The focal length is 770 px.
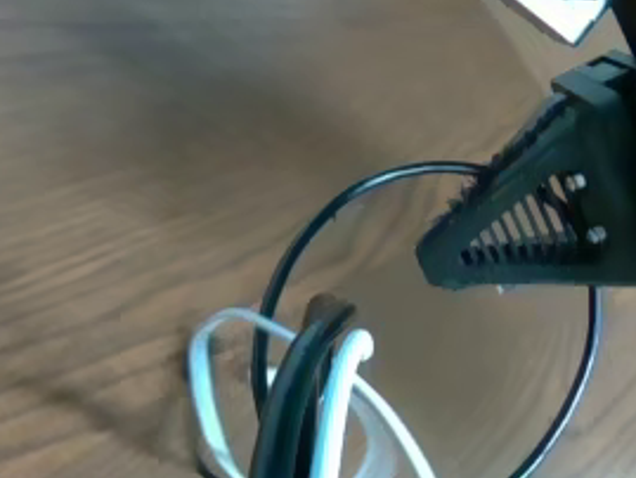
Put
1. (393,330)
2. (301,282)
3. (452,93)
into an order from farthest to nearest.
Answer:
(452,93), (393,330), (301,282)

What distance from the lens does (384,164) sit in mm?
648

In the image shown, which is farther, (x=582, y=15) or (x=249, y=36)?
(x=249, y=36)

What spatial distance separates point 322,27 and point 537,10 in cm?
46.4

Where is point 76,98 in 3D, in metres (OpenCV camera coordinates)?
(-0.144, -0.083, 0.457)

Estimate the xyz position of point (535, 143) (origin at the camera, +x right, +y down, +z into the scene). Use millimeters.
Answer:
(74, -33, 272)

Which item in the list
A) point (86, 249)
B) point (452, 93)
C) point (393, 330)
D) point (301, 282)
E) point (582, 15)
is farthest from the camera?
point (452, 93)

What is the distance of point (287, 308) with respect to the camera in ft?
1.598

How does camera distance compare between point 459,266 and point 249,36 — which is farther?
point 249,36

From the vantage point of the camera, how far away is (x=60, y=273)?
1.278ft

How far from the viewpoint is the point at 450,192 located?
69.6cm

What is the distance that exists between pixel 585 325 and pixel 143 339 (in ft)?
1.617

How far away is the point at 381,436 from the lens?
47.9cm

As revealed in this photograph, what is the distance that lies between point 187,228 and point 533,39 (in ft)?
2.120

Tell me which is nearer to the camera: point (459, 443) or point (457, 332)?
point (459, 443)

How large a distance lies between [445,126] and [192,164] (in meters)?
0.335

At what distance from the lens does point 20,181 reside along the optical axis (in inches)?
15.78

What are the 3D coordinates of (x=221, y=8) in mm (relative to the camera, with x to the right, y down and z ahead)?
(-76, -177, 602)

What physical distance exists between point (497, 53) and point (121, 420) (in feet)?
2.321

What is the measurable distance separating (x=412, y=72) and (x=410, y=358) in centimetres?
32.9

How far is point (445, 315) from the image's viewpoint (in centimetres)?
60.3

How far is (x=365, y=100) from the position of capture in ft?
2.220

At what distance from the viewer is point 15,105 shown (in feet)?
1.390
